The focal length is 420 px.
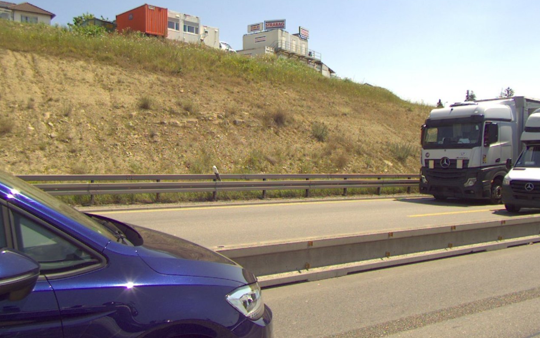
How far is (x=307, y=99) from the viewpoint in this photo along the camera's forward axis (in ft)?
97.2

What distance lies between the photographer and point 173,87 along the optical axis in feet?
77.6

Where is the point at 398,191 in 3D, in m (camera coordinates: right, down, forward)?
(5.47, 0.92, 18.87)

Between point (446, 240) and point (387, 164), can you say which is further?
point (387, 164)

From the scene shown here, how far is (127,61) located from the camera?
24055 millimetres

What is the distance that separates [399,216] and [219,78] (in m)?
18.2

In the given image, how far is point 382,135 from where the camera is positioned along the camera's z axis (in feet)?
96.4

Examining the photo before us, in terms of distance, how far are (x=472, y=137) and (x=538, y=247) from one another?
366 inches

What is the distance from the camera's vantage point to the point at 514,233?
8.43 meters

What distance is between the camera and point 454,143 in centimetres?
1683

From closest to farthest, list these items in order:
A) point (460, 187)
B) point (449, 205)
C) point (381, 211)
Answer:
point (381, 211) → point (449, 205) → point (460, 187)

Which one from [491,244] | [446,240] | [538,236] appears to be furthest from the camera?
[538,236]

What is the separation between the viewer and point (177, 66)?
84.0ft

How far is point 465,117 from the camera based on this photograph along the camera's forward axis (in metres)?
16.7

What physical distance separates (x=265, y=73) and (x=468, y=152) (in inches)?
689

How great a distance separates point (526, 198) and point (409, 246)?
8.74m

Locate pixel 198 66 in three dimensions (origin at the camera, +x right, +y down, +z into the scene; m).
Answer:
(-4.72, -6.46, 27.22)

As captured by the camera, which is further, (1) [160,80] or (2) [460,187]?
(1) [160,80]

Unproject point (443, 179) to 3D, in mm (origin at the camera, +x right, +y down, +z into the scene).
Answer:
(6649, 387, 17087)

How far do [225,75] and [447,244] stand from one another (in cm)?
2227

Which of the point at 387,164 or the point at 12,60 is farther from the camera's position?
the point at 387,164

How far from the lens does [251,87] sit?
27710 mm

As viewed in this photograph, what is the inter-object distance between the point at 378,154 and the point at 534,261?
786 inches
